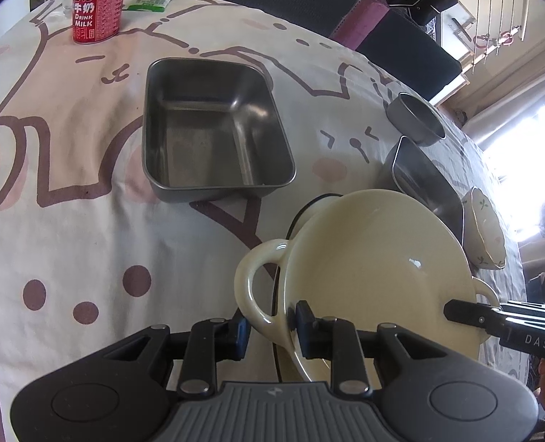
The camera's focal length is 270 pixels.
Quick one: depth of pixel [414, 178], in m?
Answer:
0.331 metres
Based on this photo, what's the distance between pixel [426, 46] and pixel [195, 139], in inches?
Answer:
39.9 inches
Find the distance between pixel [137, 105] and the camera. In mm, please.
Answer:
215 millimetres
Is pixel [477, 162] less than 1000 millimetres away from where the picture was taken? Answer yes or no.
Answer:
yes
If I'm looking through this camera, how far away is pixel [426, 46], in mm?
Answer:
731 millimetres
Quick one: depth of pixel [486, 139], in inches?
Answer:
83.9 inches
